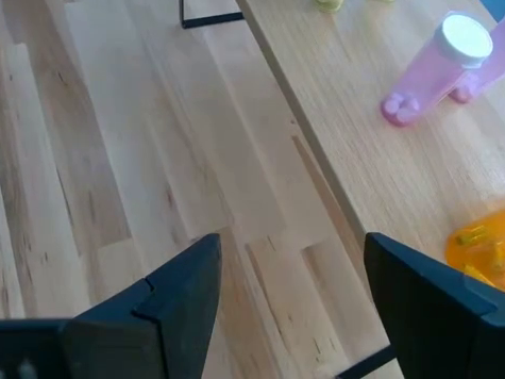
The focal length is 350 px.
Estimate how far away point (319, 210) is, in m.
0.341
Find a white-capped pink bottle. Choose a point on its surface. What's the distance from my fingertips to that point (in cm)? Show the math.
Where the fingertips would meet: pixel (300, 248), depth: about 10.9 cm
White-capped pink bottle: pixel (458, 47), depth: about 15.4 cm
Forward = object depth - fingertip depth = 15.4 - 10.9 = 4.5 cm
Right of the fingertips: about 7.6 cm
Down from the fingertips: about -8.2 cm
Straight-line distance = sqrt(forward^2 + right^2 + down^2) = sqrt(4.5^2 + 7.6^2 + (-8.2)^2) = 12.1 cm
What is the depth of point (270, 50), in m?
0.215
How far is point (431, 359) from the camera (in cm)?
7.2
